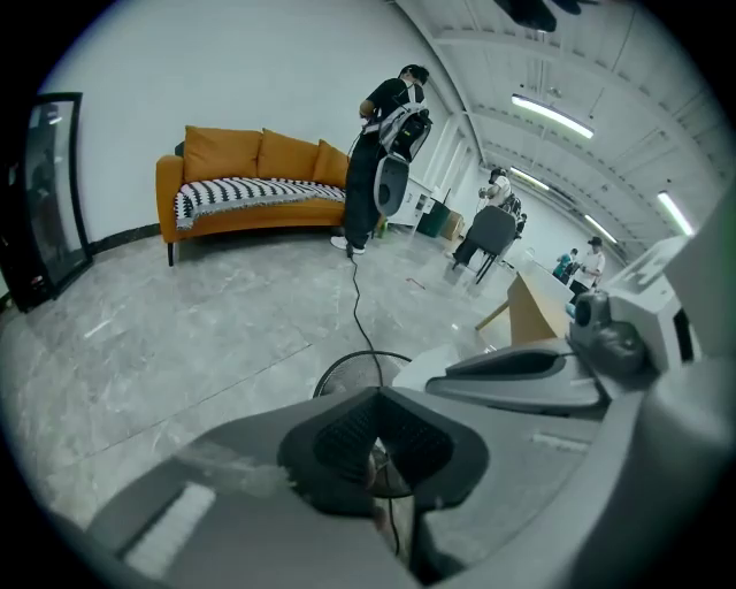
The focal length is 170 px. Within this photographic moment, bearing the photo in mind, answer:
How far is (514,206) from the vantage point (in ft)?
5.45

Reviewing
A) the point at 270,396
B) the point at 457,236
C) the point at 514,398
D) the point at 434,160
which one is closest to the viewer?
the point at 514,398

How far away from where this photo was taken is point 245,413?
0.34 meters

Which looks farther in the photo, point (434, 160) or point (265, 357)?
point (434, 160)

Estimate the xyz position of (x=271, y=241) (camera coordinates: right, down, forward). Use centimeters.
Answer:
(-71.4, -42.3, 107.6)

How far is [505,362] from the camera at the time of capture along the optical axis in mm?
101

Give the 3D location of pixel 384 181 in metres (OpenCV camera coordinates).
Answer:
(0.074, -0.855, 1.088)

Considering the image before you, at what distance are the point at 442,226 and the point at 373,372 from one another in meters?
3.33

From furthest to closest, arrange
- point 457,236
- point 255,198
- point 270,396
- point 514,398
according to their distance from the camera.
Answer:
1. point 457,236
2. point 255,198
3. point 270,396
4. point 514,398

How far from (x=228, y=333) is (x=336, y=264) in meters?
0.75

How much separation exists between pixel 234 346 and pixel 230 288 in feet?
1.06

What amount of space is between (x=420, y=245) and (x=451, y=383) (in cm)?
242.5

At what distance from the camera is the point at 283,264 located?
90.8 centimetres

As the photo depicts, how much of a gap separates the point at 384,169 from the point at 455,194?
436.8 centimetres

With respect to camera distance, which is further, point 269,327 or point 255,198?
point 255,198

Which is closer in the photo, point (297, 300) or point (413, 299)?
point (297, 300)

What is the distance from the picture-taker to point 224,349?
44.1 centimetres

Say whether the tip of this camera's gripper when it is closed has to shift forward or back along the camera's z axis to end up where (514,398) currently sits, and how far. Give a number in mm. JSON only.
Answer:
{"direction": "back", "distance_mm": 43}

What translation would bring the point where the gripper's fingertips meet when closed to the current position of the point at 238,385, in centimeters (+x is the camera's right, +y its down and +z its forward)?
(-38.5, 18.2, 27.3)

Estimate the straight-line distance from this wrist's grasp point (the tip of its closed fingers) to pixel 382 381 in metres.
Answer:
0.50

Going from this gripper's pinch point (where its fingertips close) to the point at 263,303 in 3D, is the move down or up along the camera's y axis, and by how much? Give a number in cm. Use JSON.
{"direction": "up", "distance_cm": 4.7}

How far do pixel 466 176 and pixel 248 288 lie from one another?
563.2cm

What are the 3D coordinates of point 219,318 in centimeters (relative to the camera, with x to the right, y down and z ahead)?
(-56.9, 6.1, 51.2)

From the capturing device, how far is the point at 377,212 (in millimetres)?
1247

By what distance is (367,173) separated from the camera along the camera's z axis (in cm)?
101.1

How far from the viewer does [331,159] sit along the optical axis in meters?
1.22

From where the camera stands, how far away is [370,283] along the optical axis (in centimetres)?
104.1
